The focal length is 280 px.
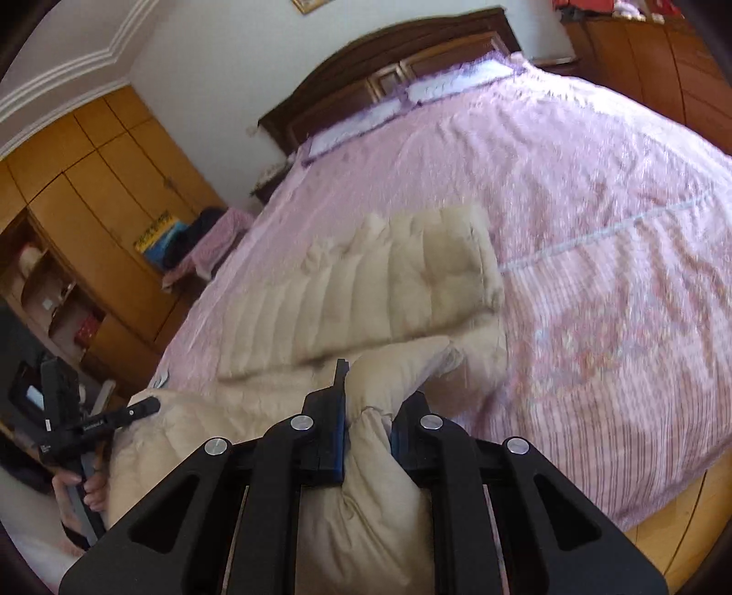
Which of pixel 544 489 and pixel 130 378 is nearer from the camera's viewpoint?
pixel 544 489

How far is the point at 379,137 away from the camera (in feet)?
3.697

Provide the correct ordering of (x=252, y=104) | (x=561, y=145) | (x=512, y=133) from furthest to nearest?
(x=252, y=104)
(x=512, y=133)
(x=561, y=145)

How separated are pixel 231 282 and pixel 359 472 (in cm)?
86.6

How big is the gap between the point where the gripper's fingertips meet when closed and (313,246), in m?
0.472

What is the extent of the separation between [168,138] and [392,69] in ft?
7.029

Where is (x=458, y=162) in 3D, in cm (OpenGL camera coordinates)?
(21.5, 31.5, -56.1)

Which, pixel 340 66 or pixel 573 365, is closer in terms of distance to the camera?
pixel 573 365

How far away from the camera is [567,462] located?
0.448 ft

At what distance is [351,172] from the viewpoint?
0.931 m

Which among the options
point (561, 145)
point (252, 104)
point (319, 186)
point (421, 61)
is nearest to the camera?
point (561, 145)

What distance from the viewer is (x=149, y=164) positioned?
5.739ft

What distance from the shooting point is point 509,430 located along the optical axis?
17.8cm

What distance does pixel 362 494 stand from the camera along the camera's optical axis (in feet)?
0.228

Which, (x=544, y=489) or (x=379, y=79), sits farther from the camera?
(x=379, y=79)

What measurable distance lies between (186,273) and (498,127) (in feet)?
6.169

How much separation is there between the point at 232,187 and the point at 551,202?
275.7 centimetres

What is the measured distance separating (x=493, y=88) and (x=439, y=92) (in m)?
0.356

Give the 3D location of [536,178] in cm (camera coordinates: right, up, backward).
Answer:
(27.9, 19.9, -36.3)

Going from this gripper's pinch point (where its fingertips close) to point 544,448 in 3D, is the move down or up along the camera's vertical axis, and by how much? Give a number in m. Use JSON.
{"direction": "down", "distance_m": 0.069}

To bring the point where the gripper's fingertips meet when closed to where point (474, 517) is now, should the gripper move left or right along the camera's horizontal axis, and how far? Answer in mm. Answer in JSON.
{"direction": "right", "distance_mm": 23}

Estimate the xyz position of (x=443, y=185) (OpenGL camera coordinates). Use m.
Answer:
(0.160, 0.233, -0.521)

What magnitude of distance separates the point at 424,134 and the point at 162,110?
2.669 m

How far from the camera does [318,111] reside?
68.66 inches

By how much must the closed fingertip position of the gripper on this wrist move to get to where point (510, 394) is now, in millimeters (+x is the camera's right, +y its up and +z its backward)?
(117, -38, -69)

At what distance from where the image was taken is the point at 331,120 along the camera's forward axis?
5.821 ft

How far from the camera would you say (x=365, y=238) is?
0.439 meters
